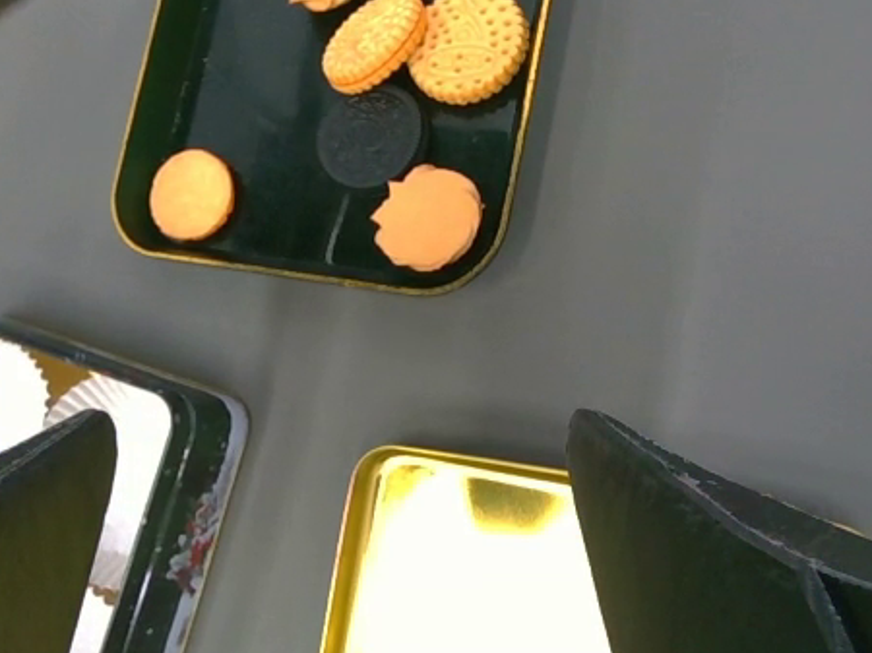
<question>Which side of the gripper, from the camera's view, would an incorrect description put the round orange cookie at x=477, y=41 on, right or left?</question>
<answer>left</answer>
<question>For a narrow frame that holds only half the photo, left or right, which half should go in so the part of the black tray at x=231, y=84 is excluded?</question>
<answer>right</answer>
